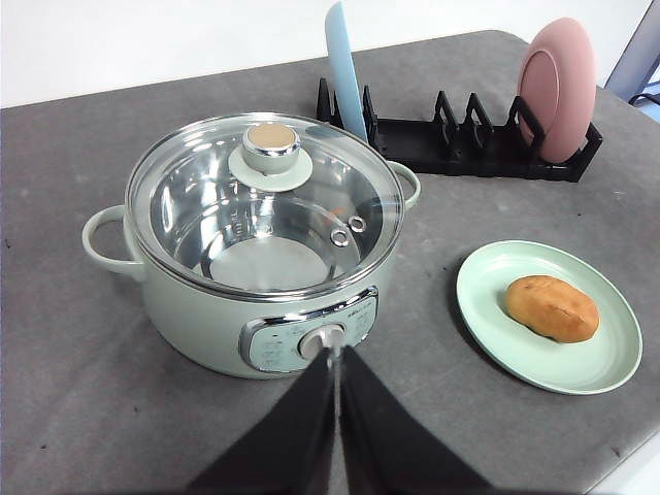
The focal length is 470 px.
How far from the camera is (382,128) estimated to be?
2.488 feet

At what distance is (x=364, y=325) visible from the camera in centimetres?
40.2

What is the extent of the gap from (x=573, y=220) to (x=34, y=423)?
0.68 metres

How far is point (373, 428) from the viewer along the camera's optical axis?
0.247ft

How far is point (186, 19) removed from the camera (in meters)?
0.75

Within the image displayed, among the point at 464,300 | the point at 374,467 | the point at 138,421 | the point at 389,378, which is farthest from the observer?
the point at 464,300

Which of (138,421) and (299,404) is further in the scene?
(138,421)

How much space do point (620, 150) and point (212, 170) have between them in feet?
2.32

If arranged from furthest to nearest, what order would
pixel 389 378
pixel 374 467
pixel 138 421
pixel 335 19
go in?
pixel 335 19
pixel 389 378
pixel 138 421
pixel 374 467

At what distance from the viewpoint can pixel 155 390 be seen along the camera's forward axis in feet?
1.40

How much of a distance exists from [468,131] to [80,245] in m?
0.57

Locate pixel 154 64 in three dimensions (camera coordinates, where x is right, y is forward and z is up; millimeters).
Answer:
(-309, 770, 298)

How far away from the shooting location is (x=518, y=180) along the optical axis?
71.8 cm

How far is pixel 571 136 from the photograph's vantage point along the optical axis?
0.64 metres

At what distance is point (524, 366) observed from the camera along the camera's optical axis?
48.7 centimetres

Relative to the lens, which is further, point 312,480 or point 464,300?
point 464,300

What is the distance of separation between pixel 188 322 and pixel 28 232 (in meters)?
0.29

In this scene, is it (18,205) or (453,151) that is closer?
(18,205)

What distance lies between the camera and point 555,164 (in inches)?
27.99

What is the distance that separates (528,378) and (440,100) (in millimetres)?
439

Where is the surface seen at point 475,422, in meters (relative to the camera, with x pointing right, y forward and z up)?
(0.124, 0.441, -0.165)

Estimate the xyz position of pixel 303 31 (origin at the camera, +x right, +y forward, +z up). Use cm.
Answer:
(-7.4, 87.9, 40.3)

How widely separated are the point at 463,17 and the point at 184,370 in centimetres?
100.1
